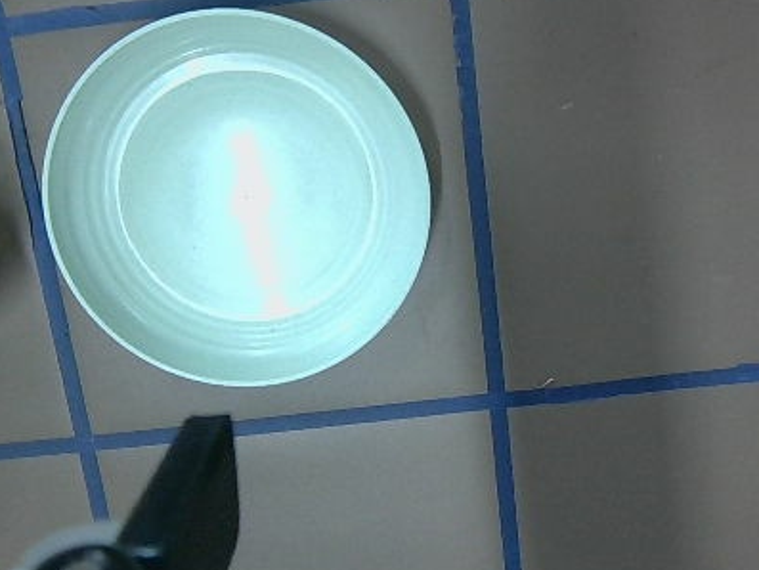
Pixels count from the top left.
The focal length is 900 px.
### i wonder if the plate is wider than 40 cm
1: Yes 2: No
2: No

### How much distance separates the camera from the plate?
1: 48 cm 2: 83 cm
1: 48 cm

